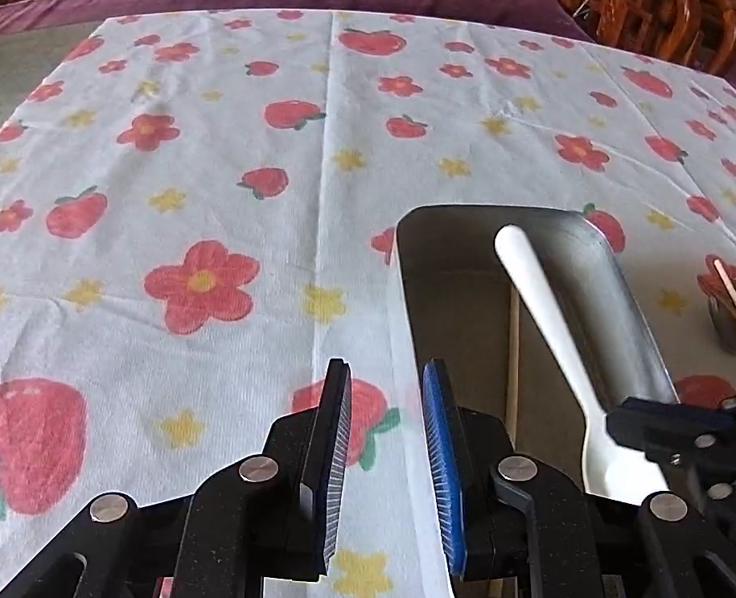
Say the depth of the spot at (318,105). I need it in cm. 41.8 cm.
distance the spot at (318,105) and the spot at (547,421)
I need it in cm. 32.6 cm.
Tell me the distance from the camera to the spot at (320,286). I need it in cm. 29.0 cm.
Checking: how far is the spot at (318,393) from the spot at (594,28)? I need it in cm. 114.3 cm.
